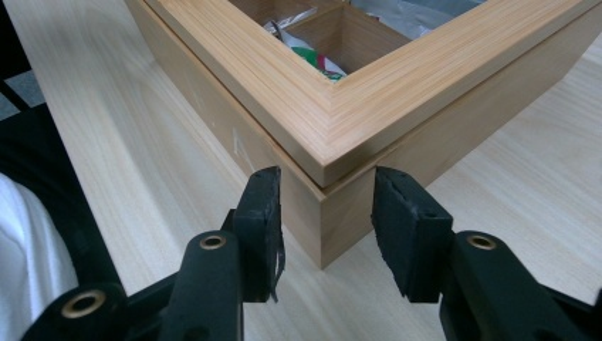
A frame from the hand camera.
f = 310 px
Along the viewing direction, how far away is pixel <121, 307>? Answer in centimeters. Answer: 5.7
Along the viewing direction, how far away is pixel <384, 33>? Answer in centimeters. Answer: 14.5
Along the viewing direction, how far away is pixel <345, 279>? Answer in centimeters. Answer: 15.4
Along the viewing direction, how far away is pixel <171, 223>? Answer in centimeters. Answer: 17.6
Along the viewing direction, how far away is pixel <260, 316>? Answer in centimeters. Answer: 14.6
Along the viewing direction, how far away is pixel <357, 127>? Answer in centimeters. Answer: 8.9
